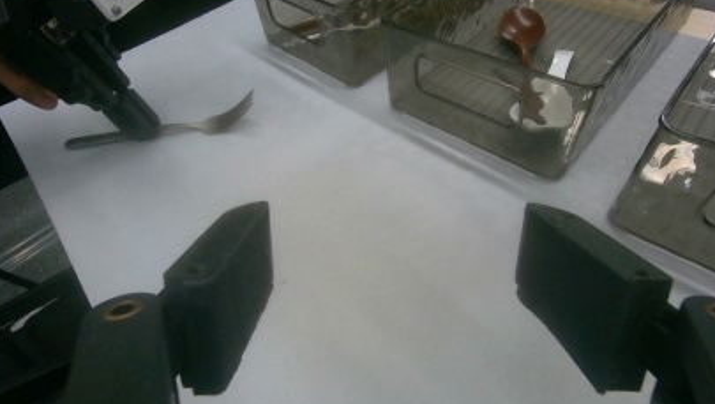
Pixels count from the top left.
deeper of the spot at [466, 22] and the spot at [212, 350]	the spot at [466, 22]
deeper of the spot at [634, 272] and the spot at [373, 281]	the spot at [373, 281]
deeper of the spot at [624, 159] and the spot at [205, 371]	the spot at [624, 159]
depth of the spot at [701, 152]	17.0 centimeters
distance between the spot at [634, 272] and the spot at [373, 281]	17.2 centimeters
